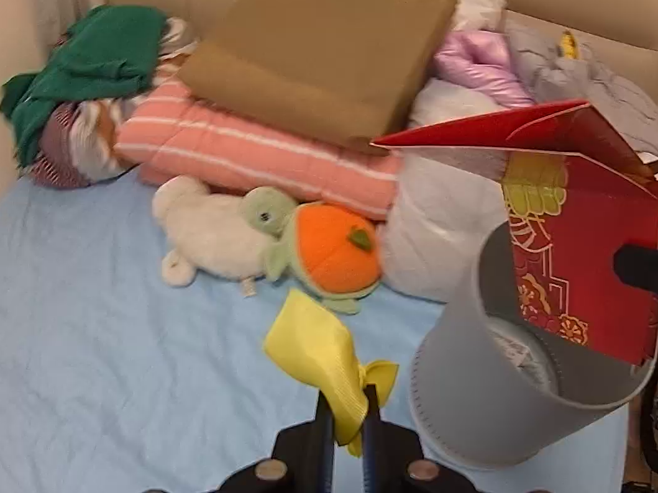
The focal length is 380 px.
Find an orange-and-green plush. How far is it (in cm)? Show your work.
Location: (326, 244)
Edge pixels: (247, 216), (378, 278)
Size in the image = √((378 - 247)² + (278 - 216)²) = 145 px
True size ≈ 23.4 cm
Depth = focal length · true size / size in the image = 380 · 23.4 / 145 = 61.3 cm
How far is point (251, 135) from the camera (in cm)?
58.3
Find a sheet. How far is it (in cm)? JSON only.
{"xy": [57, 385], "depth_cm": 50.8}
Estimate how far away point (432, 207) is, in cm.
51.7
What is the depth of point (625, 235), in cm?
12.5
